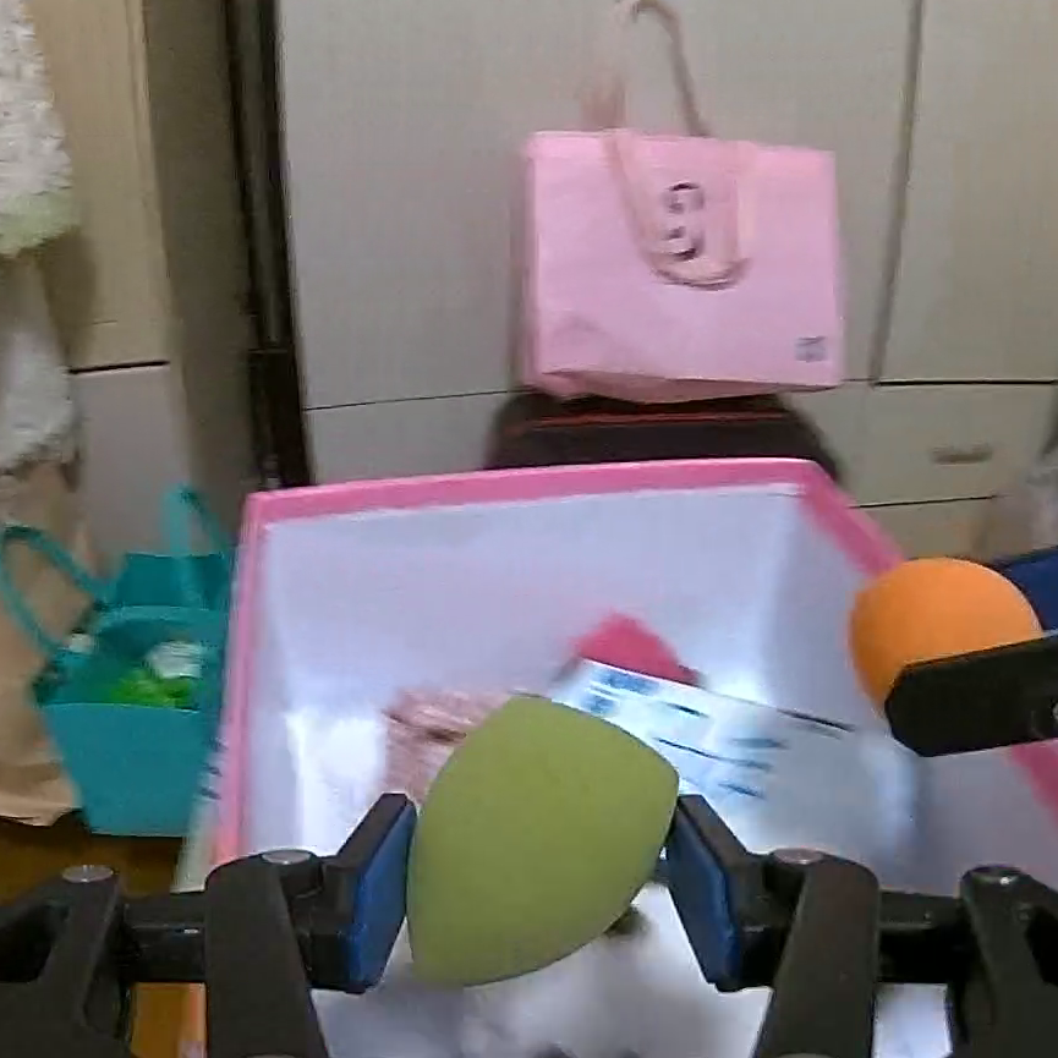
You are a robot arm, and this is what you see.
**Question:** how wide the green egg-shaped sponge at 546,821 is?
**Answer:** 3.6 centimeters

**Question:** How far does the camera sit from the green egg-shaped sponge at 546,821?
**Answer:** 13.7 centimeters

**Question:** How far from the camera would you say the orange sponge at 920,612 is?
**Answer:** 16.8 centimeters

